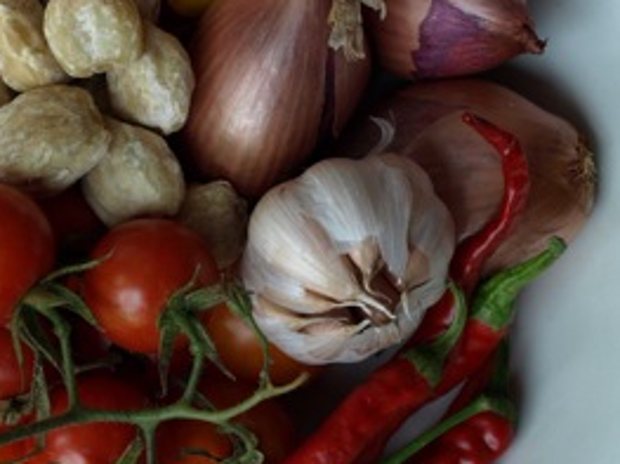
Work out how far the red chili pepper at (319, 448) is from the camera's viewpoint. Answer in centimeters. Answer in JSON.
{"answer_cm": 43.1}
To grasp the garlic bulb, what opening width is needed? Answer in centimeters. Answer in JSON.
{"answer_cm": 4.7}
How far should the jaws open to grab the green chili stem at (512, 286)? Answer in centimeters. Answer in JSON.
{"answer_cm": 0.7}
